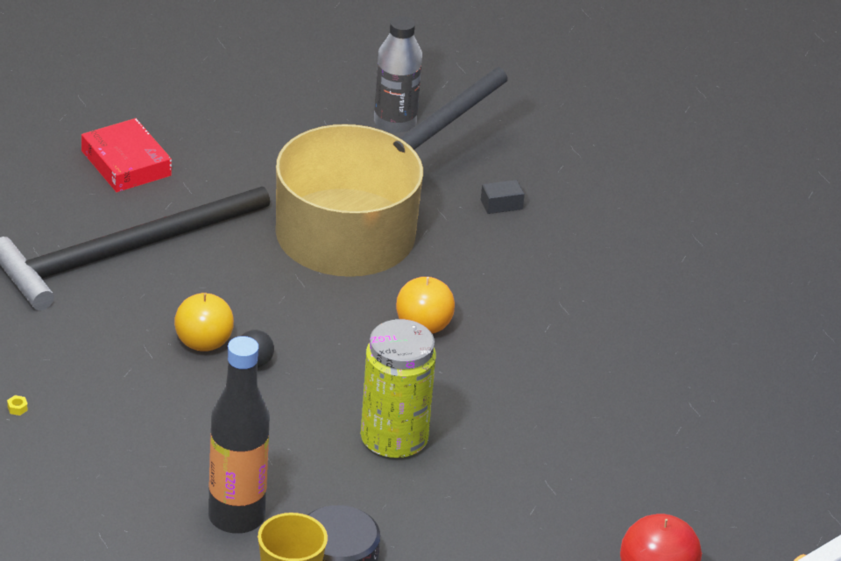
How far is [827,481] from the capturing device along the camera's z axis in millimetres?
3332

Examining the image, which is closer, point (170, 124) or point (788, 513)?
point (788, 513)

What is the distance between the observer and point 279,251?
3.581m

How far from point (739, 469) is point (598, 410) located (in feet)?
0.566

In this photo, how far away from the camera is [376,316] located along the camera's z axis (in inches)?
137.77

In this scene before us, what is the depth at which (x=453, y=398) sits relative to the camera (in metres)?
3.398

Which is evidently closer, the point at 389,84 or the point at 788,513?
the point at 788,513

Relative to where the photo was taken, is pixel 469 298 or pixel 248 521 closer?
pixel 248 521

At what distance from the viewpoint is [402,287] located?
3472mm

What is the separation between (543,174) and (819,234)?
0.341 meters

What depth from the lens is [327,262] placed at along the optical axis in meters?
3.542

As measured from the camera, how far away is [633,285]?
357.5cm

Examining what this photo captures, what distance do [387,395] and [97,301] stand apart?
0.417 metres

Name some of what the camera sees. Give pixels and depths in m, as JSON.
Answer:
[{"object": "jar", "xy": [398, 388], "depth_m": 3.246}]

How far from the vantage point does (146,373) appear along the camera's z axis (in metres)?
3.396

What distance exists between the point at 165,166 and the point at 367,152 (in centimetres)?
24.4

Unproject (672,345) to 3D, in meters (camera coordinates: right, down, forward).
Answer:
(0.287, 0.074, 3.494)

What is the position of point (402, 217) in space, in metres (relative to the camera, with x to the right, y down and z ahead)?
(-0.021, -0.072, 3.532)
